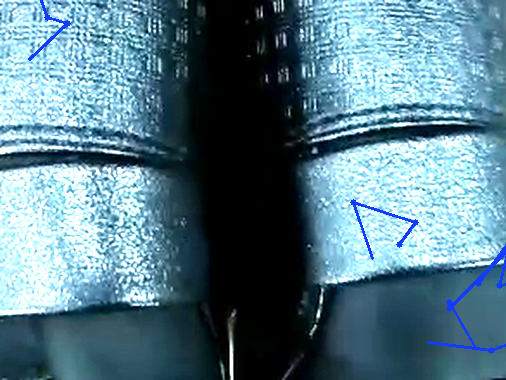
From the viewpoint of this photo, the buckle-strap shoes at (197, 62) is ten centimetres away.
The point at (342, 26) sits ten centimetres from the camera.
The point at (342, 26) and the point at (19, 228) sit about six centimetres from each other.
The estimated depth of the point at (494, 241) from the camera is ten centimetres.
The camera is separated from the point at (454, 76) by ten centimetres.
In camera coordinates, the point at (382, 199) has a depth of ten centimetres.
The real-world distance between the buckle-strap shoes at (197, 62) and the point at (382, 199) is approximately four centimetres.
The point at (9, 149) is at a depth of nine centimetres.
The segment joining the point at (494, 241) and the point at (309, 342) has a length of three centimetres.
